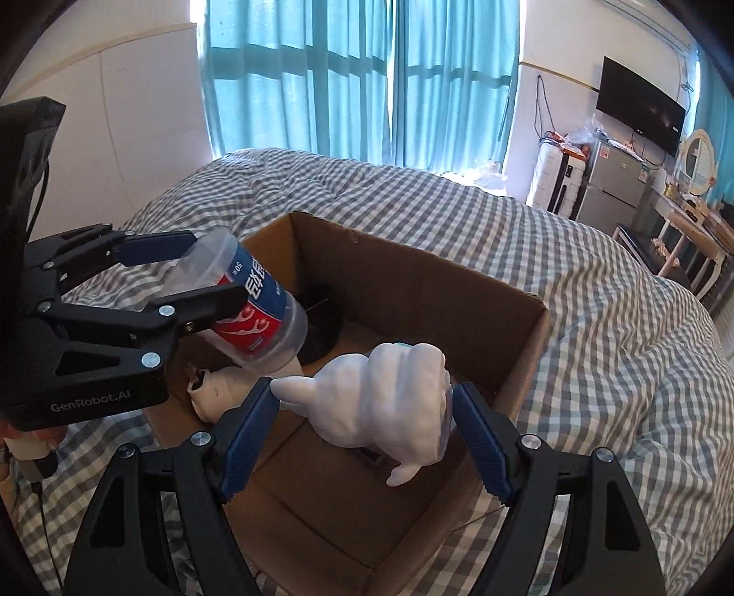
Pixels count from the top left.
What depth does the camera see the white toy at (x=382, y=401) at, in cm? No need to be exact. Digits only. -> 9
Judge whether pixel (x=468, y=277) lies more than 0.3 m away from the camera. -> No
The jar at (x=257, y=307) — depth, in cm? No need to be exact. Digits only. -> 15
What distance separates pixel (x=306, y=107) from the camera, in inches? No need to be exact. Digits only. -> 44
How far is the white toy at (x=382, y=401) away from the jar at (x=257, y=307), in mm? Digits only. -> 91
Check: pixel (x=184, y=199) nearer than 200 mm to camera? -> No
